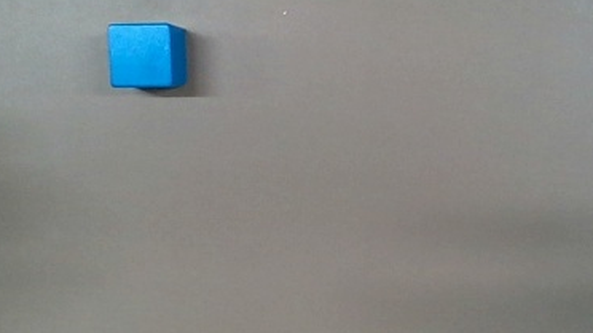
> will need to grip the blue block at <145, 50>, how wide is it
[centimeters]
5.8
